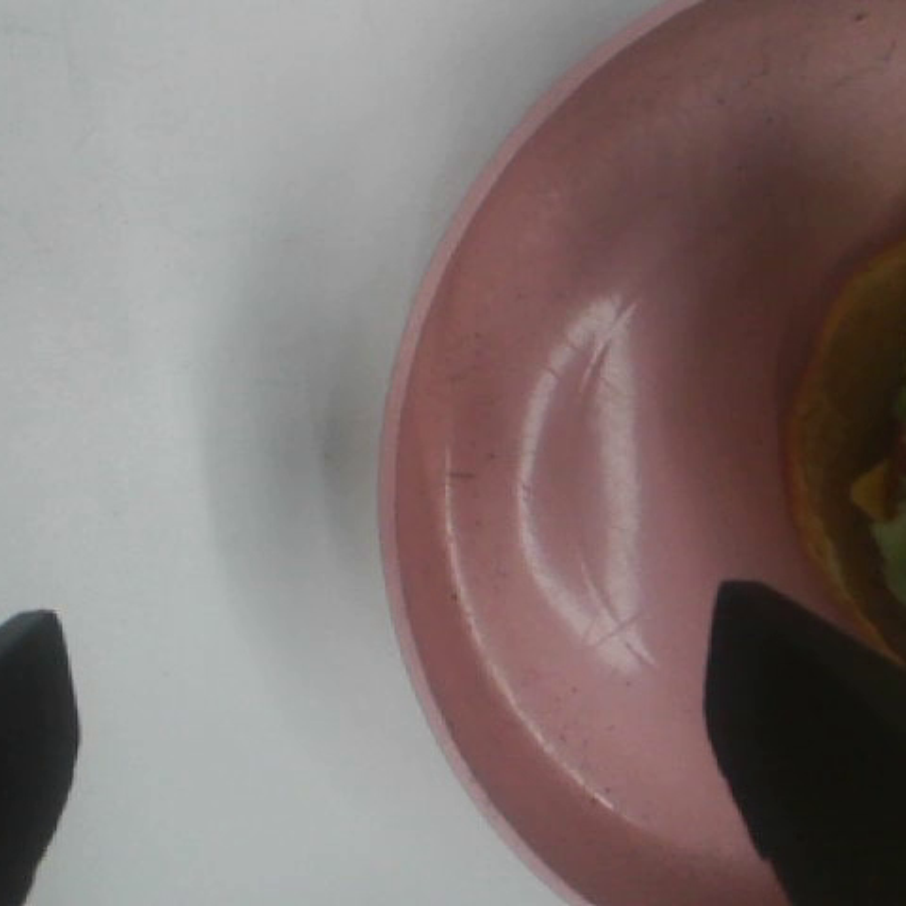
Spatially speaking, is the gripper on the right-hand side of the pink plate at 637,274? -> No
Is moving the gripper left a move toward the burger at 880,435? -> No
Tell me if the pink plate at 637,274 is up or down from the burger at 880,435 in this photo. -> Up
